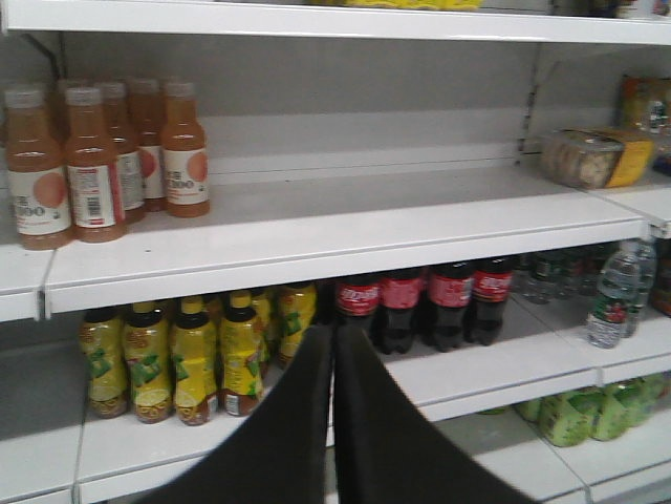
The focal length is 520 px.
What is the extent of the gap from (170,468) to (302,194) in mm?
466

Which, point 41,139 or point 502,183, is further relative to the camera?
point 502,183

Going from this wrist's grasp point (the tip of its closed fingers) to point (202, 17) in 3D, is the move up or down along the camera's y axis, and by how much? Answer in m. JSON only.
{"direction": "up", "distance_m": 0.245}

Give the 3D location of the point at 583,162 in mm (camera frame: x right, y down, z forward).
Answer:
(459, -132, 958)

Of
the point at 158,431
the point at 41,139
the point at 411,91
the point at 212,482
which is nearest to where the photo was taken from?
the point at 212,482

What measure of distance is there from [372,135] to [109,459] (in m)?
0.70

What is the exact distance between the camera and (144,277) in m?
0.61

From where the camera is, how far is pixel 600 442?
113.0 cm

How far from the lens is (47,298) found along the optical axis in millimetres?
582

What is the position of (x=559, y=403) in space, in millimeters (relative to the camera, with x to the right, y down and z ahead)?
(462, 345, 1065)

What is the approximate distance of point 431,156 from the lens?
1069 mm

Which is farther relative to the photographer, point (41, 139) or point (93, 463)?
point (93, 463)

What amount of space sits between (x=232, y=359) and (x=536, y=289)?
736 mm

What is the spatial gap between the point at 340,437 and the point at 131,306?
708mm

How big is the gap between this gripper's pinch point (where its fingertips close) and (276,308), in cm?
77.3

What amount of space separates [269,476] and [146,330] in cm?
72.7

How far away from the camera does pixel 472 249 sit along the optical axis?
75.9cm

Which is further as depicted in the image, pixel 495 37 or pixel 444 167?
pixel 444 167

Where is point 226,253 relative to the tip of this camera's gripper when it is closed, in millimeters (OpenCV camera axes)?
(-138, -5, 557)

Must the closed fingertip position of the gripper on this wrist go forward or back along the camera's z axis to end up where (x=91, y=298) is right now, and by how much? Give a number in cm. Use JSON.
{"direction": "forward", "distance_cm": 47.8}

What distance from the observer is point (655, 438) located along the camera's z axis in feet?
3.78

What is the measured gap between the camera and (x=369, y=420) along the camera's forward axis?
0.08m

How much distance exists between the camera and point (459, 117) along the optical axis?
1.06 meters

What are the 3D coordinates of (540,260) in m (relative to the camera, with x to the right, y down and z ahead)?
(0.462, 0.059, 1.159)

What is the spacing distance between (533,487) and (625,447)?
0.868 ft

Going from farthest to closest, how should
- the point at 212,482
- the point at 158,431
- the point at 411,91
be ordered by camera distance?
1. the point at 411,91
2. the point at 158,431
3. the point at 212,482

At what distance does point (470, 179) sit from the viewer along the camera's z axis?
3.368 feet
